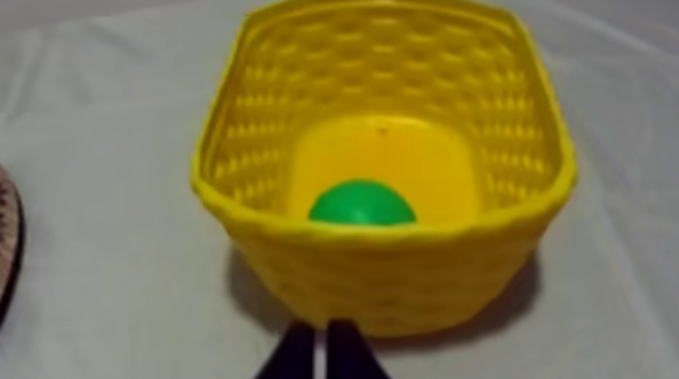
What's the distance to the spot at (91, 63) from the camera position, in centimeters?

52.6 centimeters.

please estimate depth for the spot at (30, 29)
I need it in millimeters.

592 millimeters.

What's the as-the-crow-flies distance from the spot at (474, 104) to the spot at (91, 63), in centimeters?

36.4 centimeters.

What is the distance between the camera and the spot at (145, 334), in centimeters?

31.5 centimeters.

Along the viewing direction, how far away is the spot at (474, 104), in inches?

16.0 inches.

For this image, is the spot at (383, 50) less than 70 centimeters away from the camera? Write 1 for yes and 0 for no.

1

